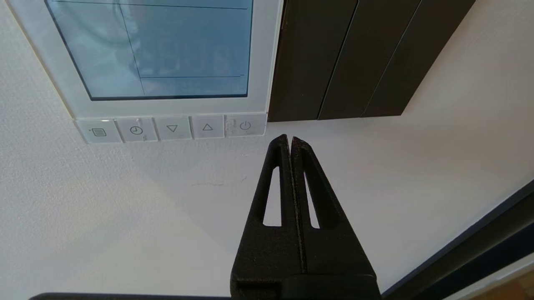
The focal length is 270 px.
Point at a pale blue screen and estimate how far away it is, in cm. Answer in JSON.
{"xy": [159, 54], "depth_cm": 9.7}
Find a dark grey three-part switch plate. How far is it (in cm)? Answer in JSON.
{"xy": [354, 54], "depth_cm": 11.7}
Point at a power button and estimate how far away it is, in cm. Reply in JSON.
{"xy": [245, 125], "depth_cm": 12.8}
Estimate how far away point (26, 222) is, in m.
0.18
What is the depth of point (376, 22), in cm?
10.8
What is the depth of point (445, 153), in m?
0.22
